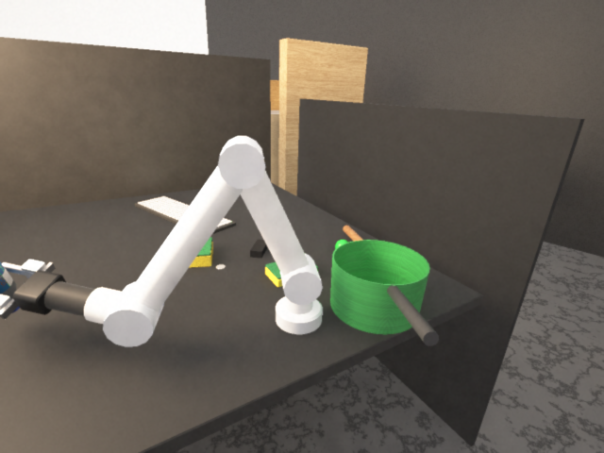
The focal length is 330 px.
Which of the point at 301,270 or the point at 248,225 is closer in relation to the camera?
the point at 301,270

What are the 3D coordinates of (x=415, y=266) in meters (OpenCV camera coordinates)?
(0.254, 0.090, 0.743)

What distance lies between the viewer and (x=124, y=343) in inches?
20.54

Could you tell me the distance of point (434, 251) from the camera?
1123 mm

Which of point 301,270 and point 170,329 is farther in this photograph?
point 170,329

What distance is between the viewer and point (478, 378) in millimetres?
1062

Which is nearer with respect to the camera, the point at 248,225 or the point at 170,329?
the point at 170,329

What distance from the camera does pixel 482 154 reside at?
926 millimetres

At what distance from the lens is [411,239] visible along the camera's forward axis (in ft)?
3.946

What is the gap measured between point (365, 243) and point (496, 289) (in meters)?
0.462

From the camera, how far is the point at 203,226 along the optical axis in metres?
0.525

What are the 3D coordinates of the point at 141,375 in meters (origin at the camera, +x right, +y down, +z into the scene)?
(-0.264, 0.244, 0.544)

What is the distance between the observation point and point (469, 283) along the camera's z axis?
103.0 centimetres

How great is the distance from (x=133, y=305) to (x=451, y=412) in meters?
1.167

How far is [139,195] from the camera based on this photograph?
4.660 feet

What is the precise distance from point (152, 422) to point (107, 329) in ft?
0.499

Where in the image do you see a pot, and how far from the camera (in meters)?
[374,298], 0.627 meters

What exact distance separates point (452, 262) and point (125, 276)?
953 millimetres
